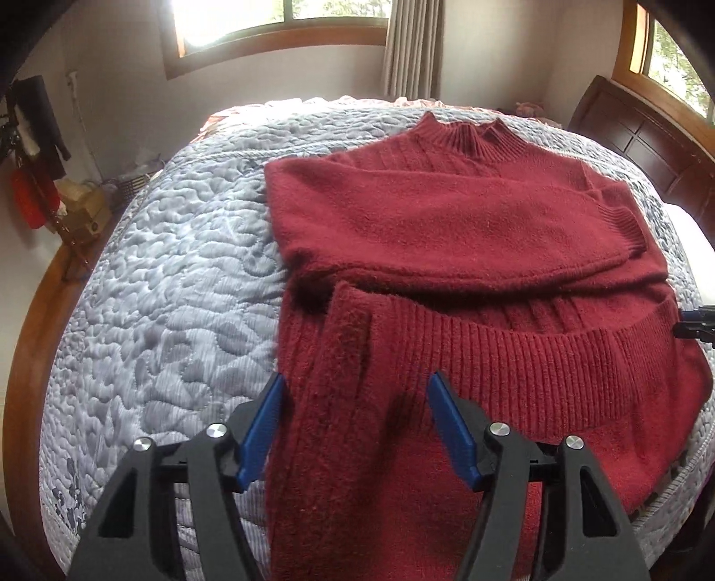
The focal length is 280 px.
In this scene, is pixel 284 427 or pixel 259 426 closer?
pixel 259 426

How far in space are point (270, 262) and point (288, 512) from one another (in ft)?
0.536

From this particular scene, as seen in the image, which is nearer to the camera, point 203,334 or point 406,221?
point 203,334

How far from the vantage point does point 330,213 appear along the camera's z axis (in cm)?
21.1

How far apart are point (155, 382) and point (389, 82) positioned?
1761 millimetres

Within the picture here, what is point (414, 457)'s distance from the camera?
0.381 feet

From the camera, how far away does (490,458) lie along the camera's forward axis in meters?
0.065

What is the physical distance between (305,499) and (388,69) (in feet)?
5.884

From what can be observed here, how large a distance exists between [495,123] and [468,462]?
1.292 feet

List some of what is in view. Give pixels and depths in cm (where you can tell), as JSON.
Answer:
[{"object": "white pillow", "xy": [688, 233]}, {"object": "grey quilted bed", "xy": [179, 268], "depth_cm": 18.0}, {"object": "ribbed hem band", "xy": [536, 353]}, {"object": "dark red knit sweater", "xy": [447, 224], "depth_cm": 20.7}, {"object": "dark wooden headboard", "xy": [648, 134]}]

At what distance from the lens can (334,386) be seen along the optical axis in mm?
116

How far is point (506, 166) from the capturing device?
265 mm

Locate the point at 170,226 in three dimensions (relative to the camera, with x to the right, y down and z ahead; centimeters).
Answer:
(-19.7, -8.3, 23.3)

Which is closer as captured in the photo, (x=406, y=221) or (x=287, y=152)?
(x=406, y=221)

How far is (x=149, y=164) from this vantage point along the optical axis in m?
1.325

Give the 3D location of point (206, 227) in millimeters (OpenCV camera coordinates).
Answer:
(-135, -69, 213)

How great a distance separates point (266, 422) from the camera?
0.290 feet

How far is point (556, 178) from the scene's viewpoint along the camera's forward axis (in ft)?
0.853
